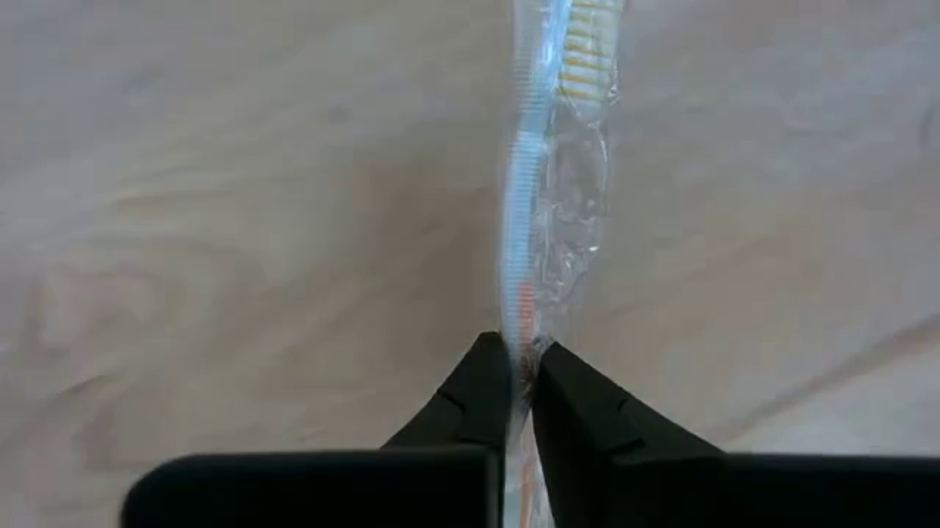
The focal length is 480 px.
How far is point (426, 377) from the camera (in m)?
0.12
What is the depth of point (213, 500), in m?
0.04
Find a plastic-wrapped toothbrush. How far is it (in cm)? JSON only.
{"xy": [566, 28], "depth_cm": 11.3}
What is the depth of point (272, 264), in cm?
11.2
